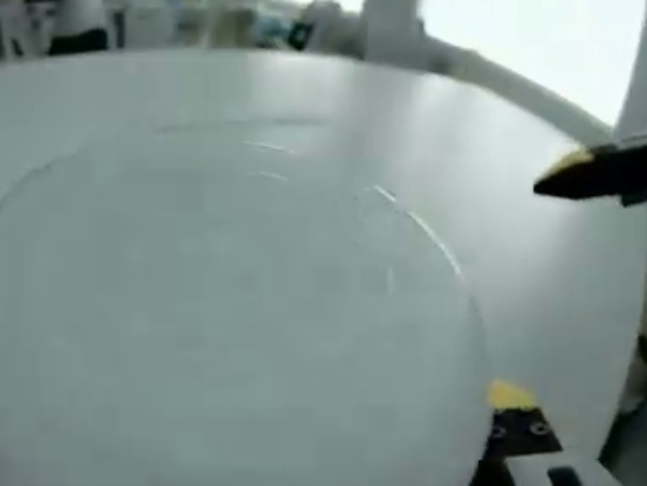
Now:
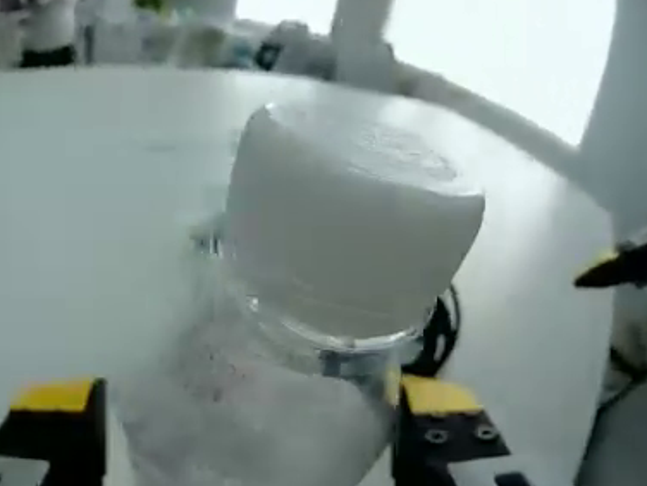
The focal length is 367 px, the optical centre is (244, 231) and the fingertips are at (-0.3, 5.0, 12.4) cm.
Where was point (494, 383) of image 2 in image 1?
[525, 367]
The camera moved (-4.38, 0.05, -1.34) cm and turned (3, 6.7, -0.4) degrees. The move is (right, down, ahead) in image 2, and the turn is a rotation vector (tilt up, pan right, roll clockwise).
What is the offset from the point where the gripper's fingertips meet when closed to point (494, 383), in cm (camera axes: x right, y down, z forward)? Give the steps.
Match in image 1: (525, 367)
Lens distortion: too large to triangulate
Depth ≈ 22.3 cm
Right of the camera ≈ 19.9 cm
Down from the camera ≈ 12.1 cm
From the fingertips = (right, down, depth) - fingertips = (19.9, 12.1, 22.3) - (-0.3, 5.0, 12.4) = (20.2, 7.1, 9.9) cm
Would the fingertips close on that exact spot? no
